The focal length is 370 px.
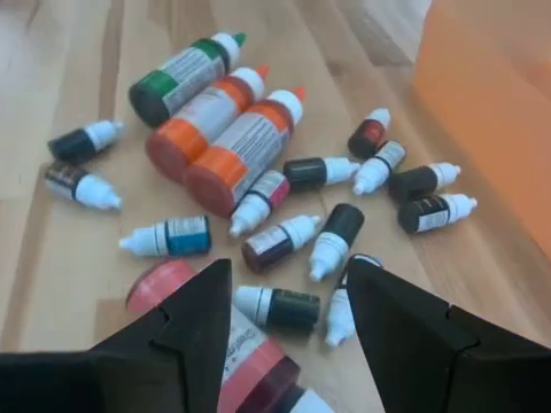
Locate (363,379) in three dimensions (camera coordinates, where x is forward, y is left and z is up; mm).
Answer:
(176, -41, -81)

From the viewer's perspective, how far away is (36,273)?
7.46 inches

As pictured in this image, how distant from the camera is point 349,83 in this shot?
32.0 cm

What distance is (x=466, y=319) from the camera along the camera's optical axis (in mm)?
70

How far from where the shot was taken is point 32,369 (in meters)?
0.034

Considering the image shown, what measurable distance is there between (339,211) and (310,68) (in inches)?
6.63

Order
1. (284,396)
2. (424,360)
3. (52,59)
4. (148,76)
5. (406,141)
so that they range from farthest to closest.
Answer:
1. (52,59)
2. (406,141)
3. (148,76)
4. (284,396)
5. (424,360)

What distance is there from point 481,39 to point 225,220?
0.204m

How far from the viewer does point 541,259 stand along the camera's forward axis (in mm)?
228

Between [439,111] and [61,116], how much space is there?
11.32 inches

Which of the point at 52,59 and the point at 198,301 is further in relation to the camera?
the point at 52,59

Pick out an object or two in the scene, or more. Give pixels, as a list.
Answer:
- red bottle (168, 286)

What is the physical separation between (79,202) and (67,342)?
7.9 cm

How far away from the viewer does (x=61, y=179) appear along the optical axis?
0.682 ft

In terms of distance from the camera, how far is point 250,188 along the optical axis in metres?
0.218

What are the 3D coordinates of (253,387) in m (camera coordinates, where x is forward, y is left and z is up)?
(0.137, 0.008, -0.067)

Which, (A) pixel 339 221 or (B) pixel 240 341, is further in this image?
(A) pixel 339 221

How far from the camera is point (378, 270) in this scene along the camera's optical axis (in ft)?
0.321
